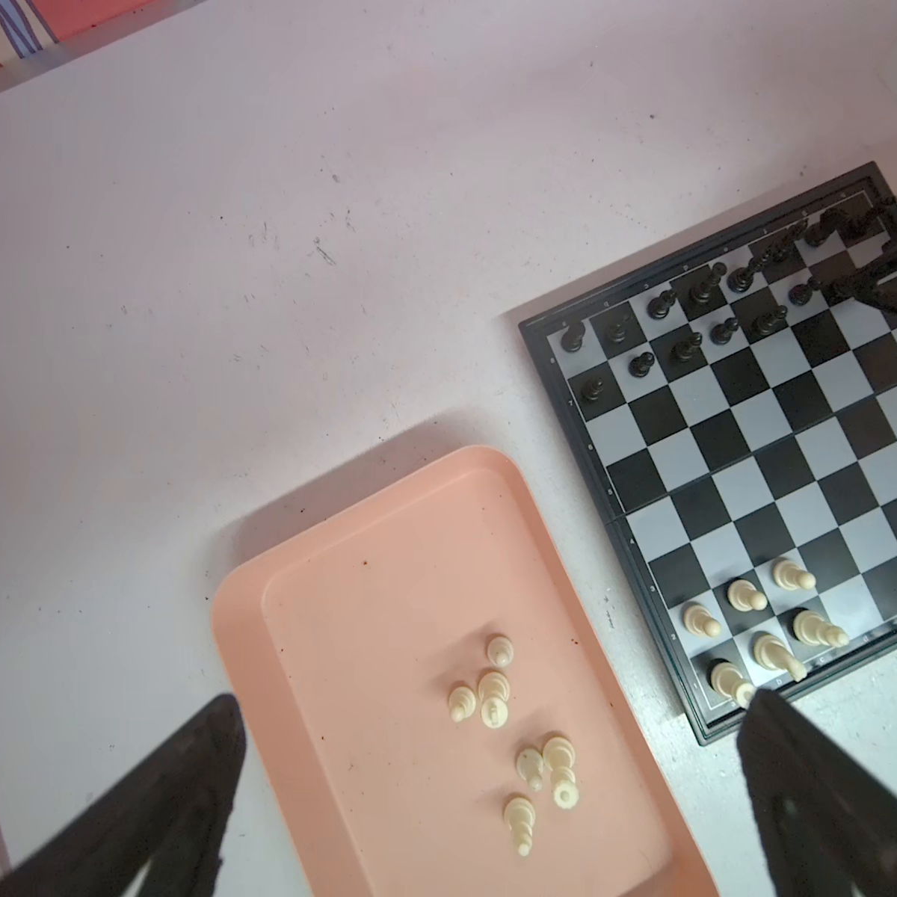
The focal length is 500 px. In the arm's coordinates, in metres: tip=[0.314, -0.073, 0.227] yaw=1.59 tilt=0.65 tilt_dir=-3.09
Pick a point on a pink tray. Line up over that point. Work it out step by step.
Pink tray: at (388, 544)
Going straight down, the gripper lands at: (491, 600)
Offset right in the image ≈ -0.063 m
Offset up in the image ≈ 0.031 m
Image right, in the arm's axes = (cos(yaw), sin(yaw)) = (cos(1.59), sin(1.59)) = (-0.019, 1.000)
Image up, in the arm's axes = (-sin(yaw), cos(yaw)) = (-1.000, -0.019)
Move = offset right · image right + offset up · image up = -0.063 · (-0.019, 1.000) + 0.031 · (-1.000, -0.019) = (-0.030, -0.064) m
Goal = tip + move = (0.314, -0.073) + (-0.030, -0.064) = (0.284, -0.137) m
Distance to move = √((-0.030)² + (-0.064)²) = 0.071 m
Lined up to begin with (within 0.02 m)? 0.071 ≥ 0.02, so no
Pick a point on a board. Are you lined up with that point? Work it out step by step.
Board: at (777, 434)
Going straight down, the gripper lands at: (491, 600)
Offset right in the image ≈ 0.171 m
Offset up in the image ≈ 0.090 m
Image right, in the arm's axes = (cos(yaw), sin(yaw)) = (cos(1.59), sin(1.59)) = (-0.019, 1.000)
Image up, in the arm's axes = (-sin(yaw), cos(yaw)) = (-1.000, -0.019)
Move = offset right · image right + offset up · image up = 0.171 · (-0.019, 1.000) + 0.090 · (-1.000, -0.019) = (-0.093, 0.169) m
Goal = tip + move = (0.314, -0.073) + (-0.093, 0.169) = (0.221, 0.096) m
Distance to move = √((-0.093)² + 0.169²) = 0.193 m
Lined up (within 0.02 m)? 0.193 ≥ 0.02, so no
